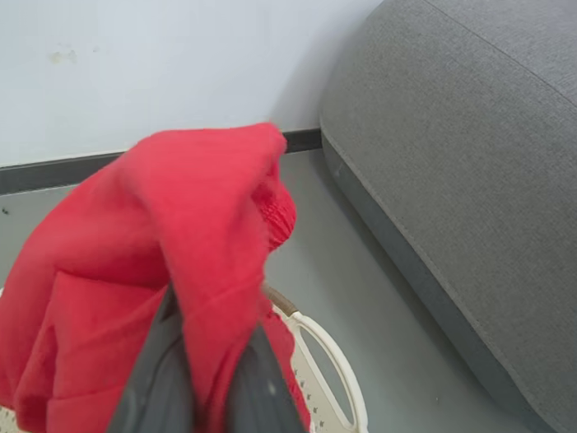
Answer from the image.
(1) Guess how far point column 413, row 36 is from the lens.
[a] 102.6 cm
[b] 51.0 cm
Solution: b
(2) How far does point column 369, row 289 lie from the point of view of this shot?
[a] 39.7 cm
[b] 63.0 cm
[c] 159.2 cm
[d] 100.2 cm
Solution: b
(3) Measure point column 413, row 36 to point column 458, row 183, straight line.
[a] 65.0 cm
[b] 34.3 cm
[c] 18.1 cm
[d] 123.2 cm
Solution: c
